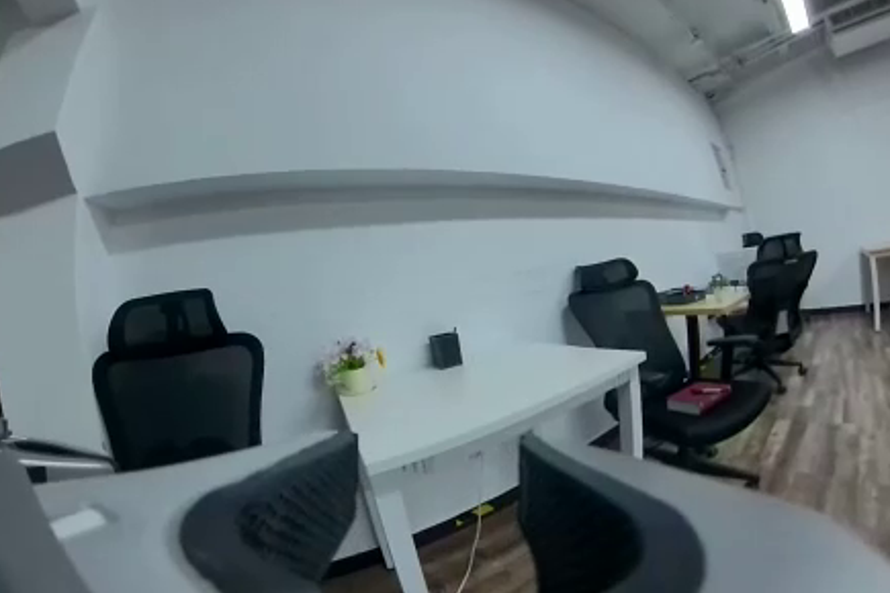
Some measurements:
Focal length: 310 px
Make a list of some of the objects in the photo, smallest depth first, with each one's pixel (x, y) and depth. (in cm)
1. red book: [696, 397]; 89.8 cm
2. potted flower plant: [346, 367]; 92.5 cm
3. wooden desk: [704, 305]; 133.3 cm
4. black office chair: [616, 307]; 139.7 cm

